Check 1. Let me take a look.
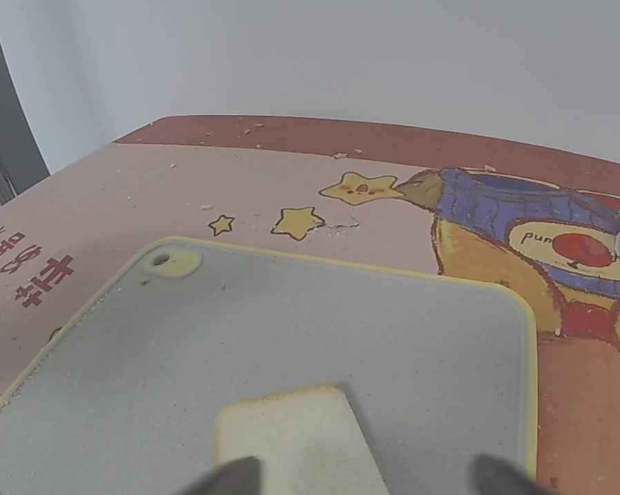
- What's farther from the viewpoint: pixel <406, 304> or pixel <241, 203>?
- pixel <241, 203>
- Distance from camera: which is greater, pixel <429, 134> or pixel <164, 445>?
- pixel <429, 134>
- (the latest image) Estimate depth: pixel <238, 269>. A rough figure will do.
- around 22 cm
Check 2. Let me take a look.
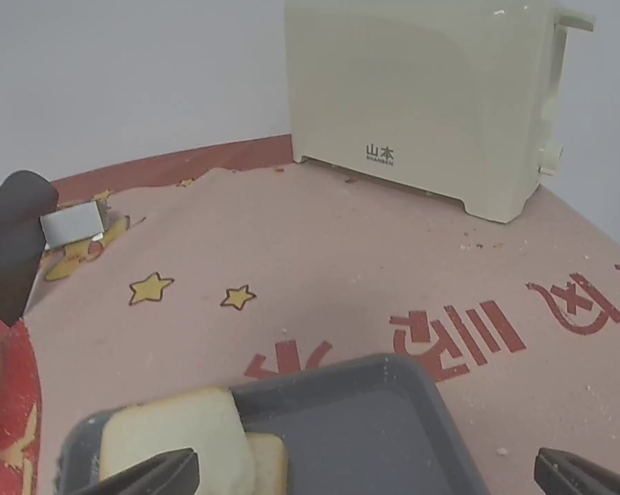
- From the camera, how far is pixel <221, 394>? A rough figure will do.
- around 13 cm
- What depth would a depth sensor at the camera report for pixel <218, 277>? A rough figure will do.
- around 23 cm
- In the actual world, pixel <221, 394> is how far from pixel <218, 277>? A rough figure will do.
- around 10 cm
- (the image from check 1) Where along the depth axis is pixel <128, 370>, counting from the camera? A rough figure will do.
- around 17 cm
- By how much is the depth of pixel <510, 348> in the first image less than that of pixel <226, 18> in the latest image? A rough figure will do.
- 22 cm
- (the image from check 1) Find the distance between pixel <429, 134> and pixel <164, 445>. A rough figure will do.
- around 38 cm
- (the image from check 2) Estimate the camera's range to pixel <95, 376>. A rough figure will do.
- around 17 cm
